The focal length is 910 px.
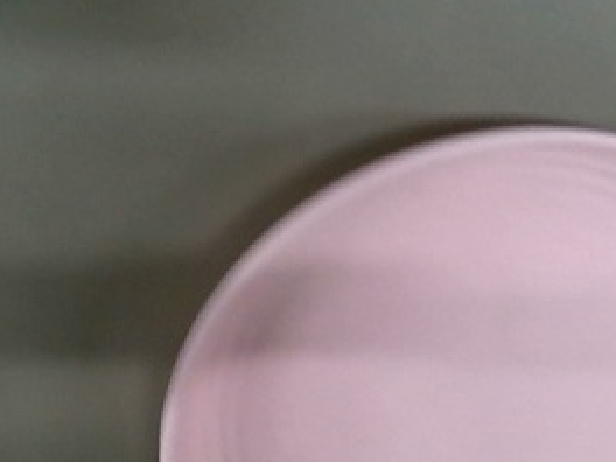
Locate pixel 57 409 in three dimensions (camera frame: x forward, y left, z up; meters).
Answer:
(0.273, 0.076, -0.054)

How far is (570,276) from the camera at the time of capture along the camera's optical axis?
270 millimetres

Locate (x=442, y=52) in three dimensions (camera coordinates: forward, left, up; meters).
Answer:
(0.245, -0.036, 0.048)

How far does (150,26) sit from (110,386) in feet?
0.359

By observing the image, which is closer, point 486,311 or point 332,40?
point 332,40

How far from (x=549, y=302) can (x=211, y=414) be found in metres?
0.104

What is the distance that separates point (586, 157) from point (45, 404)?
0.562 feet

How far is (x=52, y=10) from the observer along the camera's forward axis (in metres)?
0.227

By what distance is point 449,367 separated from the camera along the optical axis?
0.278m

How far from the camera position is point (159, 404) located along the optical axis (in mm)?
277

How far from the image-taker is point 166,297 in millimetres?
264

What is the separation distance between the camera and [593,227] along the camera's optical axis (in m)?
0.262

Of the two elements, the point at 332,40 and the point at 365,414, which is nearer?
the point at 332,40

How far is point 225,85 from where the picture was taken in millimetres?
240

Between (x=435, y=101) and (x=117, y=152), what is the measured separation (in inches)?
3.47

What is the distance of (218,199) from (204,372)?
0.157 ft

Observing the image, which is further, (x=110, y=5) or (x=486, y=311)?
(x=486, y=311)

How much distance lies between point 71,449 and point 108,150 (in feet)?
0.322

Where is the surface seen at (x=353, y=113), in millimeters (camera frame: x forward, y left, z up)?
(249, -12, 33)

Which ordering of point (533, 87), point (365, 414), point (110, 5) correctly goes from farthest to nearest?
point (365, 414) > point (533, 87) > point (110, 5)

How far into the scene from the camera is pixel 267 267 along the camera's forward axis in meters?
0.242

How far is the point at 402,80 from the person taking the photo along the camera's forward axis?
24.6 centimetres

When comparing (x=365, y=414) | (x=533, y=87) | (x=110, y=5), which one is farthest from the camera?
(x=365, y=414)
